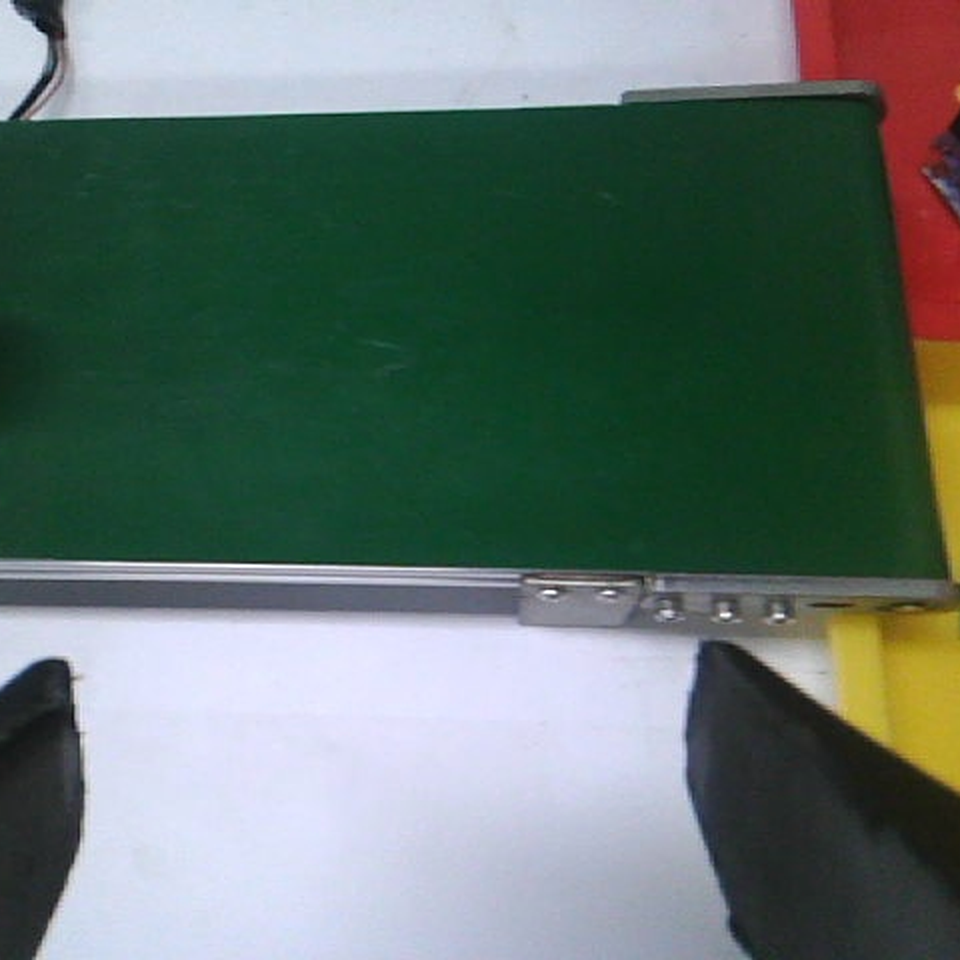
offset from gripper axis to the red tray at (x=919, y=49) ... right 20.5 cm; up 8.4 cm
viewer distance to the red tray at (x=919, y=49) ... 38.5 cm
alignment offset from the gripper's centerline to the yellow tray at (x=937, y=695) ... right 17.0 cm; down 10.7 cm
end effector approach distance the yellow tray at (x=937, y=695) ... 16.7 cm
